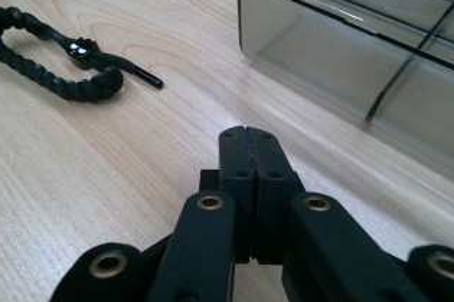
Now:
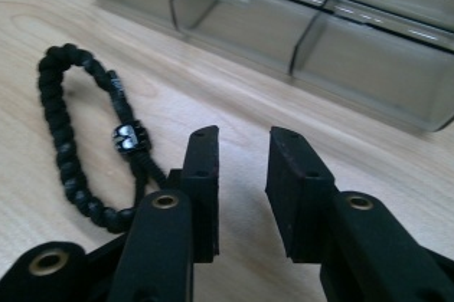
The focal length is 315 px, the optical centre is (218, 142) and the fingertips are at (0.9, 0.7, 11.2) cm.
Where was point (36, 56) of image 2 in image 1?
[178, 123]
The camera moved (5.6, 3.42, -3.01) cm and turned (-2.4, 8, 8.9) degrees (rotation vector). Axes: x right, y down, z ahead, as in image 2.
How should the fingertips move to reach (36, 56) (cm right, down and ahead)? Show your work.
In image 1: (178, 123)
Lens distortion: small
Without the rotation = (178, 123) rotated by (2.4, -8, -8.9) degrees = (129, 119)
Disparity in x = 129 - 36 = 93 px
Pixels from centre = 129 - 218 = -89 px
Depth = (focal length · move right - pixels from centre · move ahead) / disparity = (315 · 5.6 - (-89) · (-3.01)) / 93 = (1764 - 267.89) / 93 = 1496.11 / 93 = 16.1 cm
Right of the camera = (x - centre x) · depth / focal length = (36 - 218) · 16.1 / 315 = -9.3 cm
Down from the camera = (y - centre y) · depth / focal length = (56 - 142) · 16.1 / 315 = -4.4 cm
From the fingertips = (right, down, depth) - fingertips = (-9.3, -4.4, 16.1) - (0.9, 0.7, 11.2) = (-10.2, -5.1, 4.9) cm
Between the fingers? no
